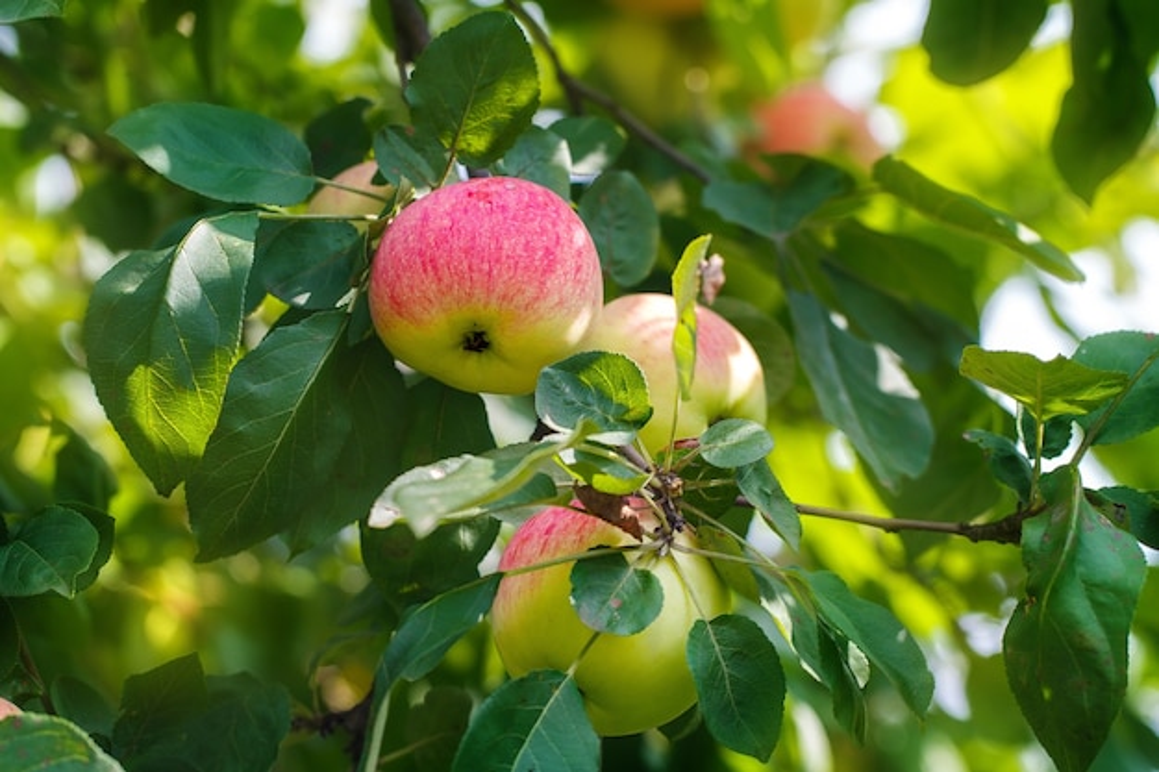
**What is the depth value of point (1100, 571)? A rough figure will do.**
Point (1100, 571) sits 61 cm from the camera.

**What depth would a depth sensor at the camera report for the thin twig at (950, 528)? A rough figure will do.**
The distance between the camera and the thin twig at (950, 528) comes out to 67 cm.

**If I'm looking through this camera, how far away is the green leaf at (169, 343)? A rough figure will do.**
Seen from the camera, the green leaf at (169, 343) lies at a depth of 65 cm.

